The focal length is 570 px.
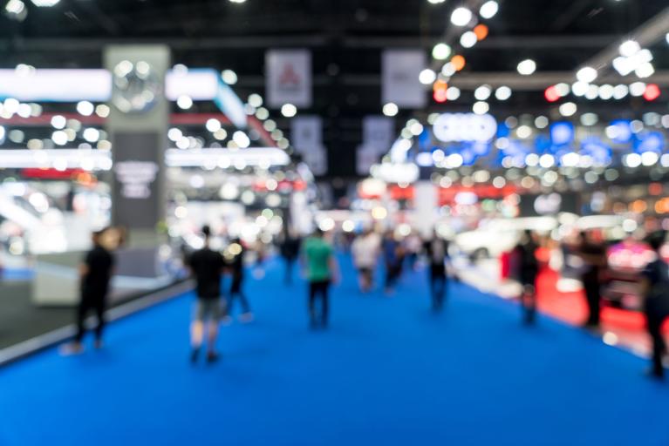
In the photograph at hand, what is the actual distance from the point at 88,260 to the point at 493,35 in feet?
47.1

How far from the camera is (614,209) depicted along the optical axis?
1780 inches

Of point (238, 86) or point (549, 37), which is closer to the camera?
point (549, 37)

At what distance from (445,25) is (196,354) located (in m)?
13.7

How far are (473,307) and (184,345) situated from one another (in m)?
6.09

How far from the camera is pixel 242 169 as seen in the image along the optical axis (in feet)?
118

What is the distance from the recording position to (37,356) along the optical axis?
22.8ft

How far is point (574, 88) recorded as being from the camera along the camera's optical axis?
16.7 meters

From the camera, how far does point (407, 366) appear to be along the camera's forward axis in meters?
6.27

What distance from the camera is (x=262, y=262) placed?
1059 inches

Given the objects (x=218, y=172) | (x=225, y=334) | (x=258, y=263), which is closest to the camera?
(x=225, y=334)

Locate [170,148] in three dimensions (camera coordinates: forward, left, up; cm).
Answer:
(2600, 750, 341)

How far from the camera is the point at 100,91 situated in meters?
12.7

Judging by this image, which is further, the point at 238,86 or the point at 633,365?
the point at 238,86

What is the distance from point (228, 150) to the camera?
27.5 metres

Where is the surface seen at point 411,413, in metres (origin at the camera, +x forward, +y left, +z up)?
(4.62, -0.62, -1.55)

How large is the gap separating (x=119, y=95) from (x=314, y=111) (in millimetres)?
15861

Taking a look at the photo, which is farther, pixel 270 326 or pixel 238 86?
pixel 238 86

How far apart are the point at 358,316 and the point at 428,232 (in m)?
14.6

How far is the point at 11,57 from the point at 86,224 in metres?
3.89

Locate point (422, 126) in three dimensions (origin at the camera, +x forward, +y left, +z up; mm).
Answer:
(20672, -3204, 3505)

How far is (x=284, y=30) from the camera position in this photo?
56.5 ft

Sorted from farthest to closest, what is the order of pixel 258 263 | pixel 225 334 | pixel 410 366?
pixel 258 263 → pixel 225 334 → pixel 410 366
